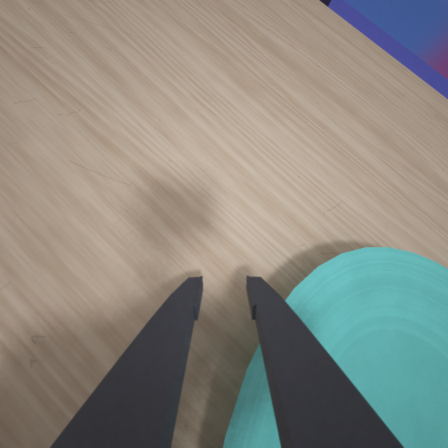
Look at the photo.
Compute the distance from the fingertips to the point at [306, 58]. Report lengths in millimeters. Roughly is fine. 298
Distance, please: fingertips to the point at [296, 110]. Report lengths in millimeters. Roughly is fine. 184
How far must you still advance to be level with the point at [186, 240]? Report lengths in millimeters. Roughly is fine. 17
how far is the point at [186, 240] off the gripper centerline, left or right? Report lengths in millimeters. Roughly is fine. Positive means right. -22
